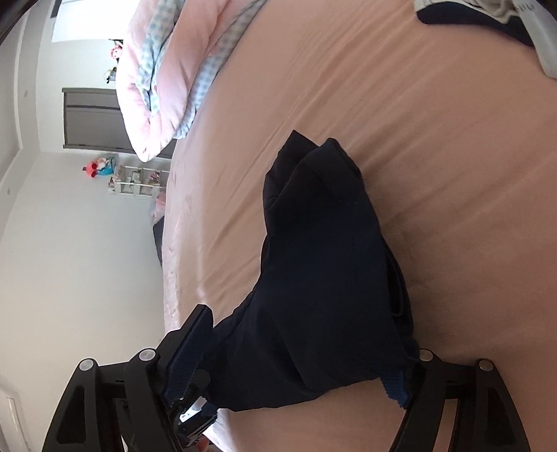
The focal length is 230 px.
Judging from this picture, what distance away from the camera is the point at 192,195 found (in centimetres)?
53.0

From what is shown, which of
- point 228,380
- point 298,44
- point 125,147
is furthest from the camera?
point 125,147

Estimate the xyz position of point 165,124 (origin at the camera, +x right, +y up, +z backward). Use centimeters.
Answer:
(-36.4, 33.4, -65.0)

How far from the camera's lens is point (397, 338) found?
67 mm

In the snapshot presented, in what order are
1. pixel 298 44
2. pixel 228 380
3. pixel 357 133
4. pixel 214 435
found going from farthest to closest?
pixel 214 435
pixel 298 44
pixel 228 380
pixel 357 133

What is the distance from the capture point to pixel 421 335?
0.245ft

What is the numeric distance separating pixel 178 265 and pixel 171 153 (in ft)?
8.332

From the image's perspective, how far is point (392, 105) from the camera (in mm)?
100

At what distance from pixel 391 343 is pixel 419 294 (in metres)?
0.025

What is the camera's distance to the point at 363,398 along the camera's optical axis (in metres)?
0.090

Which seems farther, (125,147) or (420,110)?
(125,147)

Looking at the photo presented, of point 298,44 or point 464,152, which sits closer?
point 464,152

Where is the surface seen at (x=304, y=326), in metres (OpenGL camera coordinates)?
(0.012, -0.048, -0.105)

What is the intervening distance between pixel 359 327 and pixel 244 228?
0.174 m

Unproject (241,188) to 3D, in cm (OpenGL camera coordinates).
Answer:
(-4.1, 4.2, -25.9)

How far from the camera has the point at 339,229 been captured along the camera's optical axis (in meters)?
0.104

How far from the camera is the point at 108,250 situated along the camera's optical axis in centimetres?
186.0

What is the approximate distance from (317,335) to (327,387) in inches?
1.27

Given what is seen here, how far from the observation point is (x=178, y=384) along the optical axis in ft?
0.222

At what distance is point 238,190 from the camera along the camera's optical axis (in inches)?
10.55

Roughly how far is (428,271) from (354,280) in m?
0.031

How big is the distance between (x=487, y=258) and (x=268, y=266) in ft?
0.384

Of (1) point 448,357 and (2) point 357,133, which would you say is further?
(2) point 357,133
